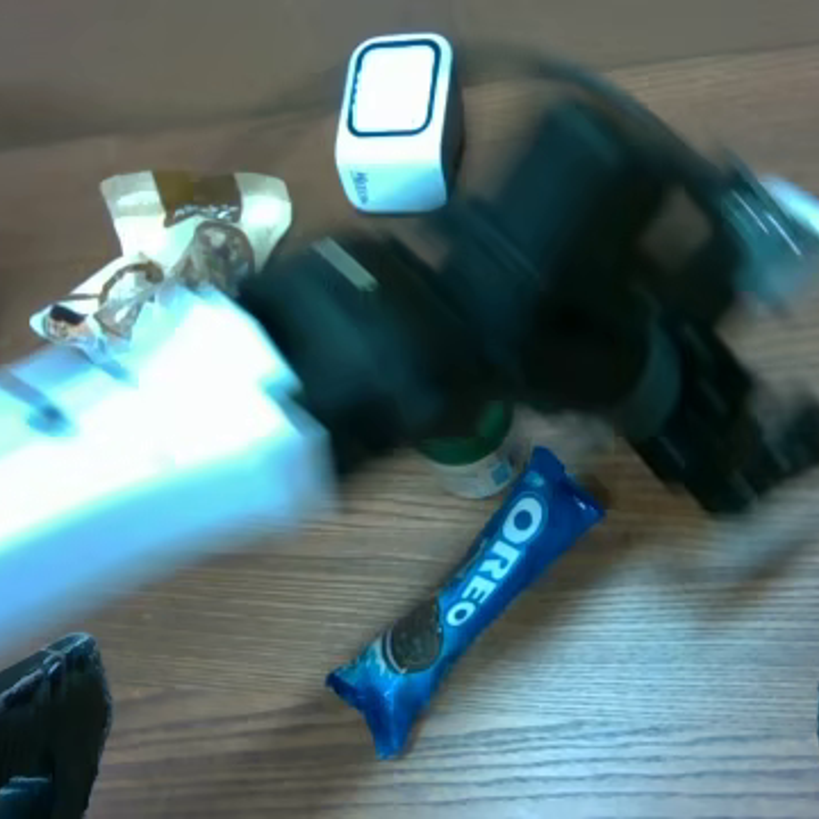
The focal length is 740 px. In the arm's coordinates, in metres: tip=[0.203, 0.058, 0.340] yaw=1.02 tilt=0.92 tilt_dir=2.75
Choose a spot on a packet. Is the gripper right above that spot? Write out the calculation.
Packet: at (387, 681)
Where the gripper would land: (595, 760)
Gap right in the picture ≈ -0.110 m
Gap up in the picture ≈ 0.039 m
Picture right, in the arm's axes = (cos(yaw), sin(yaw)) = (cos(1.02), sin(1.02)) = (0.523, 0.852)
Picture up, in the arm's axes = (-sin(yaw), cos(yaw)) = (-0.852, 0.523)
Move = gap right × picture right + gap up × picture up = -0.110 × (0.523, 0.852) + 0.039 × (-0.852, 0.523) = (-0.091, -0.073) m
Target = tip + move = (0.203, 0.058) + (-0.091, -0.073) = (0.112, -0.015) m
Distance to move = √((-0.091)² + (-0.073)²) = 0.117 m
Lined up (within 0.02 m)? 0.117 ≥ 0.02, so no
